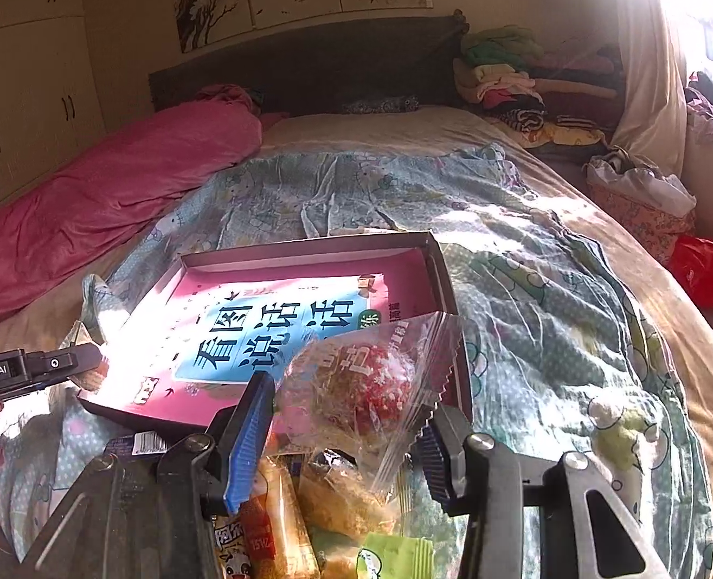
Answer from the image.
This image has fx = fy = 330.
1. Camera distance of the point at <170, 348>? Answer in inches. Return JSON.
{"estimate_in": 11}
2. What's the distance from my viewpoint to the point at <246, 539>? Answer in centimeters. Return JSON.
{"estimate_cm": 13}
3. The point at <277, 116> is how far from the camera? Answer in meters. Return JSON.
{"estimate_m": 1.75}
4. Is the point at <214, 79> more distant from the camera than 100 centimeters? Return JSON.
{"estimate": true}
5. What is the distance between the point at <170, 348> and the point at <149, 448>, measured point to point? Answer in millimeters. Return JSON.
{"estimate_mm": 133}
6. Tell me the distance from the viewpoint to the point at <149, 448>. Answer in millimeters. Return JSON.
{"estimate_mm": 168}
